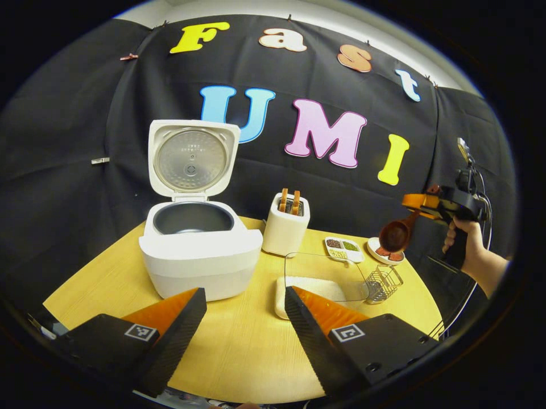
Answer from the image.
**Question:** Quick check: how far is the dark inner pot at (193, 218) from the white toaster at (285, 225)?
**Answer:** ~276mm.

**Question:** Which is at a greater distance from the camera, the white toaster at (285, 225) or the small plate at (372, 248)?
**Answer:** The small plate.

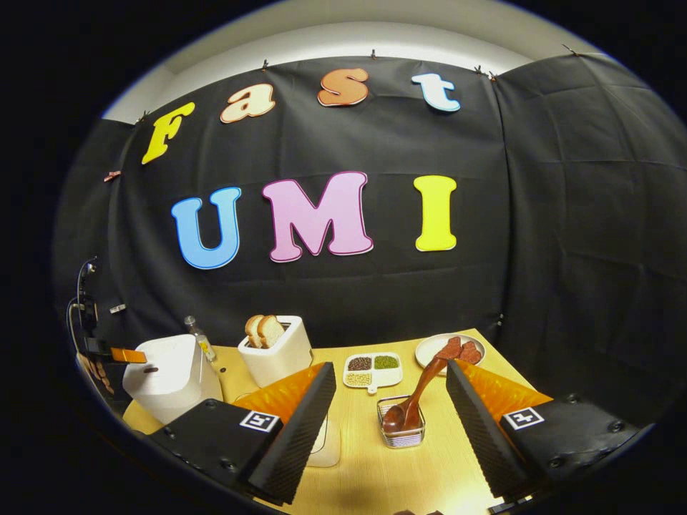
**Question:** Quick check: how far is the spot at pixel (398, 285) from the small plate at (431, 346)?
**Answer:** ~275mm.

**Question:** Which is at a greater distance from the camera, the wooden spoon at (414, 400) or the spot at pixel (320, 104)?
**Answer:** The spot at pixel (320, 104).

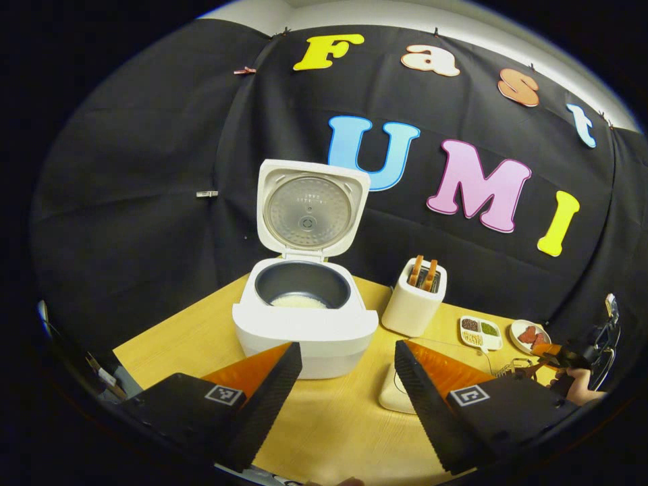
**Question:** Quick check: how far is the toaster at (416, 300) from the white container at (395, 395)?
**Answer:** ~251mm.

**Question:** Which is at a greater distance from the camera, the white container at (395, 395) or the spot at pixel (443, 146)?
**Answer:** The spot at pixel (443, 146).

